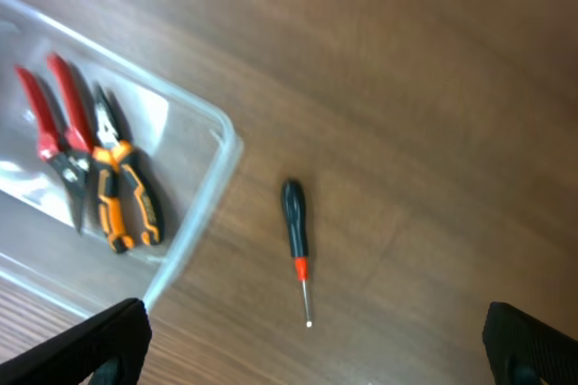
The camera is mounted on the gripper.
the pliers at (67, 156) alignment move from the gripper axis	240mm left; 35mm down
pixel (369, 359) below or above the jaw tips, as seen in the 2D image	below
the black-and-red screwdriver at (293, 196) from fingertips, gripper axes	24mm left; 71mm down; 227mm forward
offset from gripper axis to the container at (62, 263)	262mm left; 142mm down
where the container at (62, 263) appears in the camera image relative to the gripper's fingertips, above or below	above
